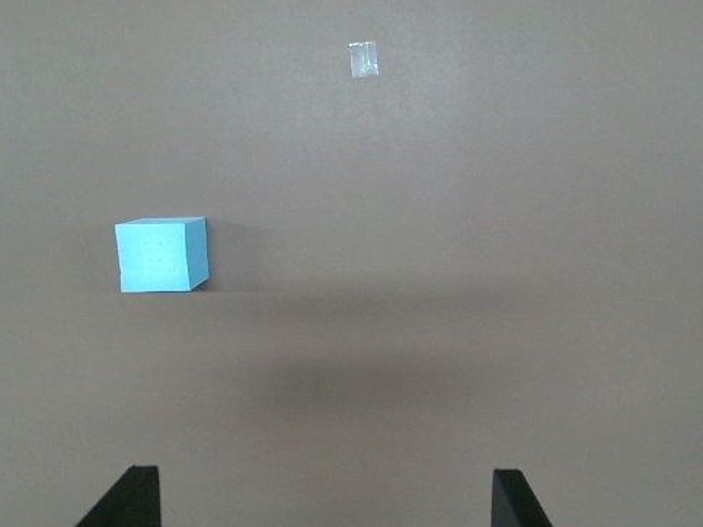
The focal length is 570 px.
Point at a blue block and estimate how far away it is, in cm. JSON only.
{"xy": [163, 252], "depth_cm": 48.7}
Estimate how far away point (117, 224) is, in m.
0.485
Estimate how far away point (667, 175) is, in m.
0.517
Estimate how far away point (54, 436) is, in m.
0.581
